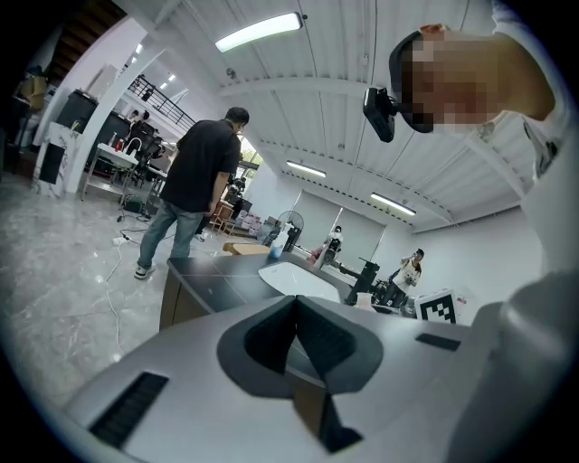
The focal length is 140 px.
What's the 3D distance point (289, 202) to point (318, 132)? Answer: 2.63 m
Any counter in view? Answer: yes
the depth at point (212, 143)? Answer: 0.75 m
